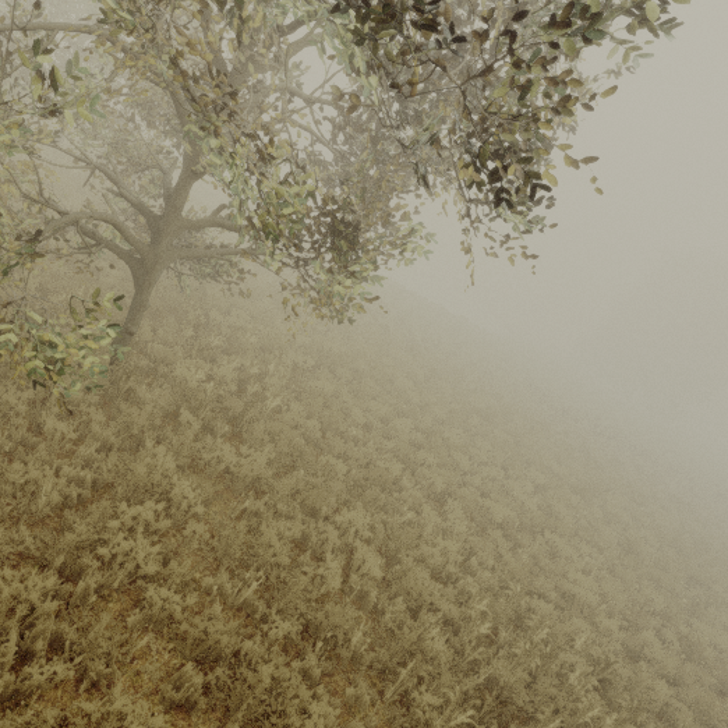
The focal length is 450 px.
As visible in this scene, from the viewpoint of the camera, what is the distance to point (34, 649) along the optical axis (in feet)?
12.6

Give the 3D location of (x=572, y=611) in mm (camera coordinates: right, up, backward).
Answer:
(3854, -4577, -8770)

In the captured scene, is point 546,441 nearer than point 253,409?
No

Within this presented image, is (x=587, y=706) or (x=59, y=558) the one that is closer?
(x=59, y=558)

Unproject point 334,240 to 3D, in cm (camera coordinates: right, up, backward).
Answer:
(-39, 157, -554)

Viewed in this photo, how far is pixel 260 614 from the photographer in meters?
5.21

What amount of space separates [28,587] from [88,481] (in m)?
1.70

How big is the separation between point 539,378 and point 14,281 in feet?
106

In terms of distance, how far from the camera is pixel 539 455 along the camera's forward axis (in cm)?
1553

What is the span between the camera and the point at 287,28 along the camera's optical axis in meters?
5.02

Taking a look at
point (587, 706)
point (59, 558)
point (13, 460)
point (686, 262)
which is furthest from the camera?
point (686, 262)

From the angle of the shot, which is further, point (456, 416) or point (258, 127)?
point (456, 416)

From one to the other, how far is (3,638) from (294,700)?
251 centimetres

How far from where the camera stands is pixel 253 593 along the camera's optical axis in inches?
215

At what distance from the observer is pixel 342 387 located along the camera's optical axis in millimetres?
11867

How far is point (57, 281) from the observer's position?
8.85 m

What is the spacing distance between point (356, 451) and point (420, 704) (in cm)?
477

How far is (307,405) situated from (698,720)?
889 centimetres

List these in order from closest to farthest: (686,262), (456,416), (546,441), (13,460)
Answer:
(13,460)
(456,416)
(546,441)
(686,262)

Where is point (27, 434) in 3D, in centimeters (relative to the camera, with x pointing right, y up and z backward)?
(-419, -87, -542)

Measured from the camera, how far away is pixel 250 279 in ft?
49.9
